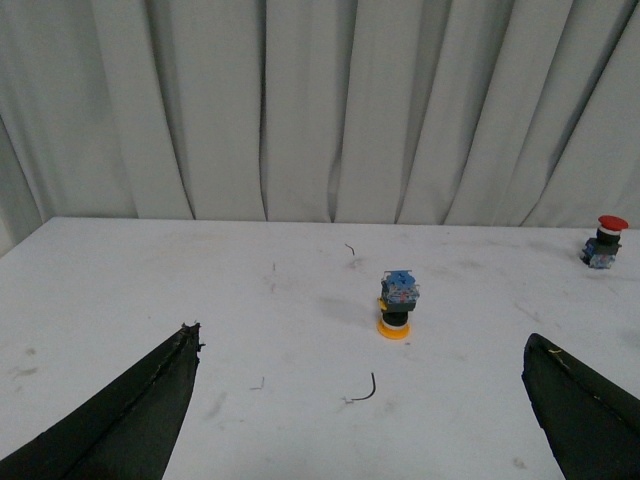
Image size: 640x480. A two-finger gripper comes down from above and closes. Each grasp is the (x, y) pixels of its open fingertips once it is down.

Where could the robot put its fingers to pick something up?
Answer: [[371, 298], [422, 299]]

